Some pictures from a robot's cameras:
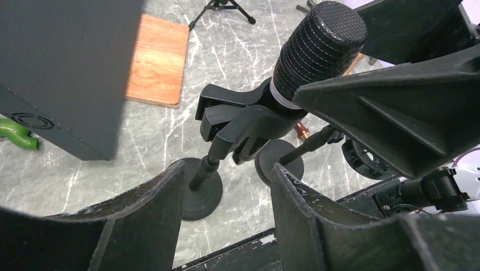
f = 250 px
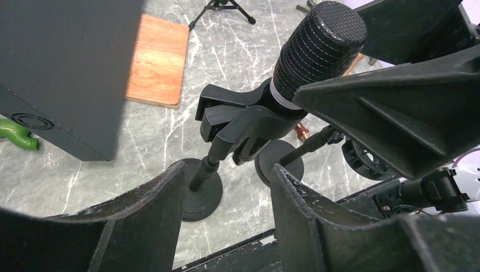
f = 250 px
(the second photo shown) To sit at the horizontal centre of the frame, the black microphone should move left.
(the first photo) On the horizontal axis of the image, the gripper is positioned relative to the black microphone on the left.
